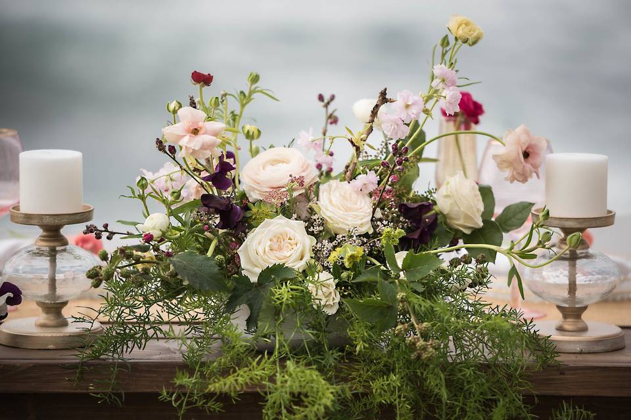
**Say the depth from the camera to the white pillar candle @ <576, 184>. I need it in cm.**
I'd say 146.6 centimeters.

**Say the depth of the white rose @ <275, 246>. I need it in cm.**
I'd say 135.7 centimeters.

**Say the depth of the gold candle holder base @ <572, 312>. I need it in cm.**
I'd say 149.0 centimeters.

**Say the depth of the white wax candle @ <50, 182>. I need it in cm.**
I'd say 145.6 centimeters.

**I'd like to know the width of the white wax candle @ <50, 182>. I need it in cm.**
Approximately 7.5 centimeters.

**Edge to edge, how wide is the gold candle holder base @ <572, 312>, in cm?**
Probably around 10.0 centimeters.

